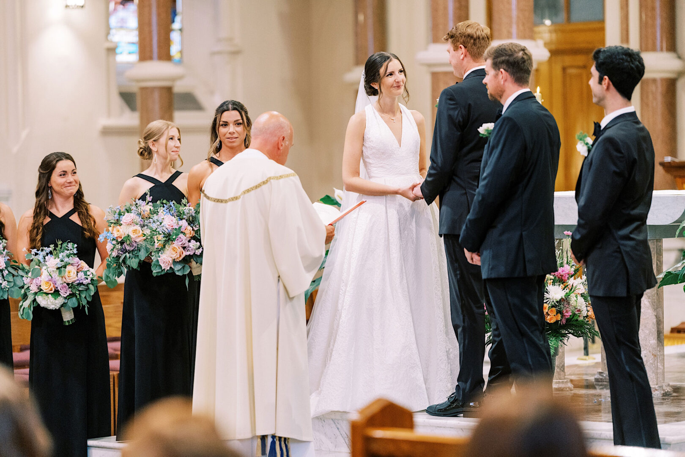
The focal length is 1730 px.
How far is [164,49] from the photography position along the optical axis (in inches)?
766

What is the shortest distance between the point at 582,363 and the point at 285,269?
5562 mm

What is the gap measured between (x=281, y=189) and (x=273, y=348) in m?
0.75

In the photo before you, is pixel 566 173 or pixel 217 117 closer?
pixel 217 117

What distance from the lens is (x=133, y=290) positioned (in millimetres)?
9812

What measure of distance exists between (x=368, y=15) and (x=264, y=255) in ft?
39.3

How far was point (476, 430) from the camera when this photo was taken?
8.74ft

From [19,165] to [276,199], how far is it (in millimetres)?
11431

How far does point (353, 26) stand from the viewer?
67.8 ft

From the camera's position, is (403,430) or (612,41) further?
(612,41)

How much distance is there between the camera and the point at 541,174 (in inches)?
299

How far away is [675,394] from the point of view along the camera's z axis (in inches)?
408

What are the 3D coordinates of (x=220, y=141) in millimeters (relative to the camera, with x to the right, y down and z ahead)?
(-760, -539, 10797)

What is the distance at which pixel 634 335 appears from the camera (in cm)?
740

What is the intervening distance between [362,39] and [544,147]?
12.6 metres

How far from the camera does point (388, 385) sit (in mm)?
9547

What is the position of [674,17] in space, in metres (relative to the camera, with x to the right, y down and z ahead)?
(3.42, -2.17, 17.81)

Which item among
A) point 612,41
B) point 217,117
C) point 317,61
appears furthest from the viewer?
point 317,61

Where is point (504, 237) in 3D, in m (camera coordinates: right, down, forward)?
(0.72, 0.04, 7.64)

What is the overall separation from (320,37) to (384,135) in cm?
1302

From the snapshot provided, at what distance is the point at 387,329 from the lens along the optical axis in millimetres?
9766

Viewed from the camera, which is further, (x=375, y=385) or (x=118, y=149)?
(x=118, y=149)

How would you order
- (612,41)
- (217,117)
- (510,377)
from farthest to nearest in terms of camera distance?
(612,41) → (217,117) → (510,377)
